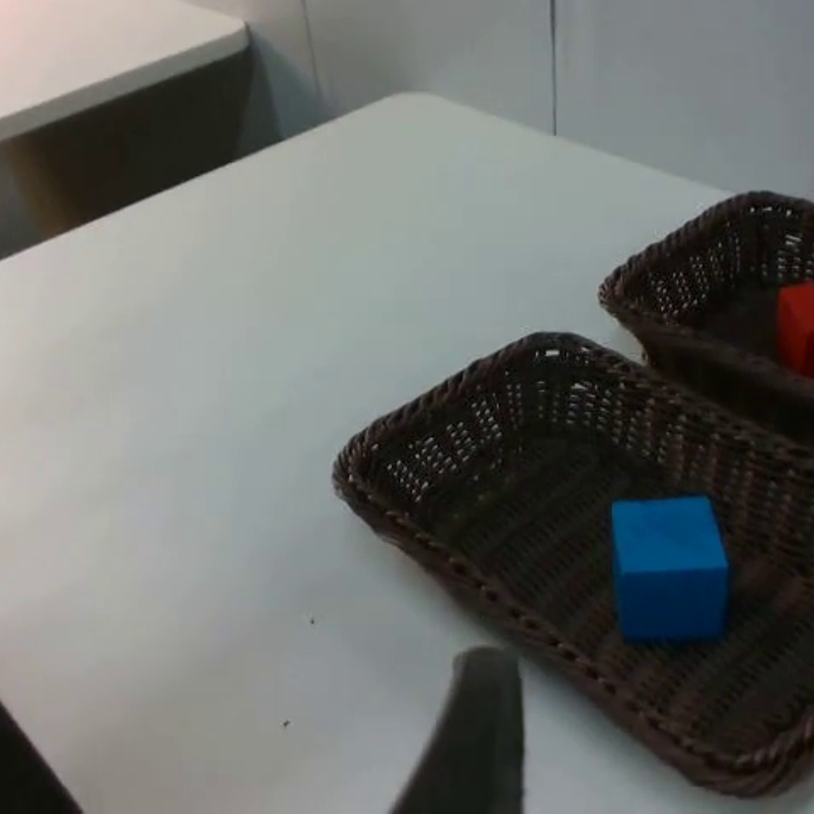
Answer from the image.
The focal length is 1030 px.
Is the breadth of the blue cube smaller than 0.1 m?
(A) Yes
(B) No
A

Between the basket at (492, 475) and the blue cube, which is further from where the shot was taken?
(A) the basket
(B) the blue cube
A

